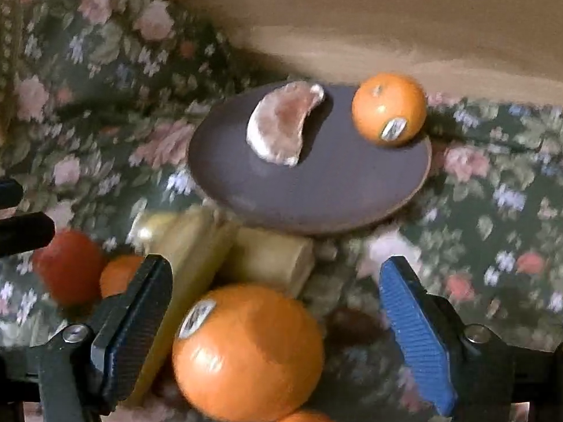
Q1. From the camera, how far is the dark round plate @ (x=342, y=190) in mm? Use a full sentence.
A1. The dark round plate @ (x=342, y=190) lies at roughly 254 mm from the camera.

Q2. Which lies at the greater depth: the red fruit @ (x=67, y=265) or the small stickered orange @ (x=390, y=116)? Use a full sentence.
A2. Depth comparison of the red fruit @ (x=67, y=265) and the small stickered orange @ (x=390, y=116): the farther is the small stickered orange.

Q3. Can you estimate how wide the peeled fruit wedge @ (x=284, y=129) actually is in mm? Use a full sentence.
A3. The estimated width of the peeled fruit wedge @ (x=284, y=129) is 43 mm.

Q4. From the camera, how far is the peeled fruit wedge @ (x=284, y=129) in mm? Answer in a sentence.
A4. The distance between the camera and the peeled fruit wedge @ (x=284, y=129) comes out to 291 mm.

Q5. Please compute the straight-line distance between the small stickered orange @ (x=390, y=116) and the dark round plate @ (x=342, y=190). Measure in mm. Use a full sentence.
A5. The estimated distance from the dark round plate @ (x=342, y=190) to the small stickered orange @ (x=390, y=116) is 66 mm.

